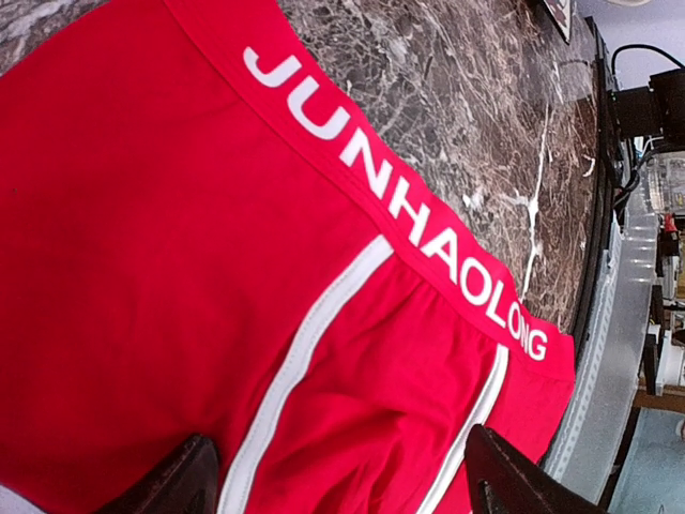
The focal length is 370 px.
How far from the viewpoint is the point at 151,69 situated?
81 mm

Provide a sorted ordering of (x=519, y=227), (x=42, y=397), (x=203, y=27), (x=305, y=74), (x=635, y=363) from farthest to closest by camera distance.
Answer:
(x=635, y=363) → (x=519, y=227) → (x=305, y=74) → (x=203, y=27) → (x=42, y=397)

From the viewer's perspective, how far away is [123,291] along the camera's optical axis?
0.262 ft

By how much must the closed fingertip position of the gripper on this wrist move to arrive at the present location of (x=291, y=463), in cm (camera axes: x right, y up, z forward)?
(-1.6, -1.1, 1.2)

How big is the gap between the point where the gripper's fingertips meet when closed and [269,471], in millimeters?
27

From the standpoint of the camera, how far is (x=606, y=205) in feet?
1.057

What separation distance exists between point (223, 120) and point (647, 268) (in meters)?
0.760

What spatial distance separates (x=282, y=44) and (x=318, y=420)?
12.1 centimetres

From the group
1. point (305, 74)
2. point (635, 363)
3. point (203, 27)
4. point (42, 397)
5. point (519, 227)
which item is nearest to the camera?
point (42, 397)

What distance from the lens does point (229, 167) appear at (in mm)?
95

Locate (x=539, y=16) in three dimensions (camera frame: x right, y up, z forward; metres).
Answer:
(0.188, 0.220, 0.247)

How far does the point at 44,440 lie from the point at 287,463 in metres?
0.073

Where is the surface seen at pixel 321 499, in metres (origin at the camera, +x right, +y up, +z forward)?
(-0.004, -0.084, 0.109)

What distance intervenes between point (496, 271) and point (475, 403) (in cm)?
6.3

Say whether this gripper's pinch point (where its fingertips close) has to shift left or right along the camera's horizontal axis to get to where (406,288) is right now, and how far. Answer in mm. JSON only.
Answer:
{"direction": "right", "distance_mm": 23}

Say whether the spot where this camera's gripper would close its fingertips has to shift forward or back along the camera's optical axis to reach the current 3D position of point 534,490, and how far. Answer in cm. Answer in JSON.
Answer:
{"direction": "back", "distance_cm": 3.5}

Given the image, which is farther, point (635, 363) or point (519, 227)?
point (635, 363)

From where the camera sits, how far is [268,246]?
10.0 centimetres

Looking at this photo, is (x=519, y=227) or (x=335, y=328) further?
(x=519, y=227)

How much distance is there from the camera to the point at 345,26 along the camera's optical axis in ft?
0.408

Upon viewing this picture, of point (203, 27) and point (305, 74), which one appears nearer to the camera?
point (203, 27)

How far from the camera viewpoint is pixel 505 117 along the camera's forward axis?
0.190 m

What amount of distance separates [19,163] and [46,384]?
0.054 meters

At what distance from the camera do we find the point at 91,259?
2.96 inches

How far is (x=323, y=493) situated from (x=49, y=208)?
0.393 feet

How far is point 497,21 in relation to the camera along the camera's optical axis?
0.195 m

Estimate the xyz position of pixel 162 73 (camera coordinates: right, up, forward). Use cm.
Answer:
(-4.6, 5.0, 8.3)
